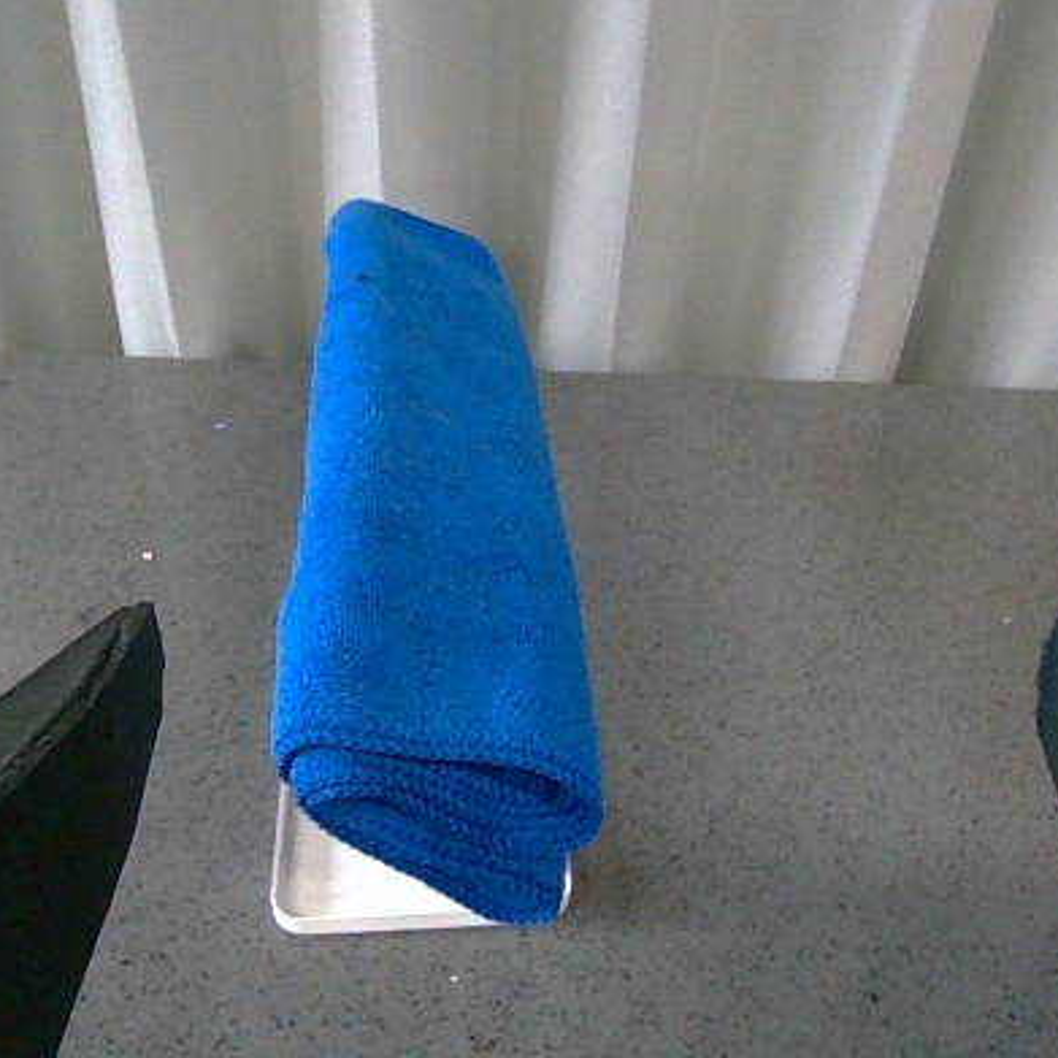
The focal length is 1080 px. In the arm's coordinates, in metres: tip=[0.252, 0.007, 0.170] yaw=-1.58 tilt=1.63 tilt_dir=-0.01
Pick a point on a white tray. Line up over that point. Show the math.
White tray: pixel (317, 891)
Spot straight below the gripper: below the image
Offset right in the image ≈ -0.064 m
Offset up in the image ≈ 0.190 m
Image right, in the arm's axes = (cos(yaw), sin(yaw)) = (cos(-1.58), sin(-1.58)) = (-0.009, -1.000)
Image up, in the arm's axes = (-sin(yaw), cos(yaw)) = (1.000, -0.009)
Move = offset right · image right + offset up · image up = -0.064 · (-0.009, -1.000) + 0.190 · (1.000, -0.009) = (0.191, 0.062) m
New position = tip + move = (0.252, 0.007) + (0.191, 0.062) = (0.443, 0.069) m
Length of the move = √(0.191² + 0.062²) = 0.201 m
Lined up to begin with (within 0.02 m)? 0.201 ≥ 0.02, so no
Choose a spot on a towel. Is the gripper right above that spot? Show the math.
Towel: pixel (434, 545)
Spot straight below the gripper: below the image
Offset right in the image ≈ -0.023 m
Offset up in the image ≈ 0.213 m
Image right, in the arm's axes = (cos(yaw), sin(yaw)) = (cos(-1.58), sin(-1.58)) = (-0.009, -1.000)
Image up, in the arm's axes = (-sin(yaw), cos(yaw)) = (1.000, -0.009)
Move = offset right · image right + offset up · image up = -0.023 · (-0.009, -1.000) + 0.213 · (1.000, -0.009) = (0.213, 0.021) m
New position = tip + move = (0.252, 0.007) + (0.213, 0.021) = (0.465, 0.028) m
Length of the move = √(0.213² + 0.021²) = 0.214 m
Lined up (within 0.02 m)? 0.214 ≥ 0.02, so no
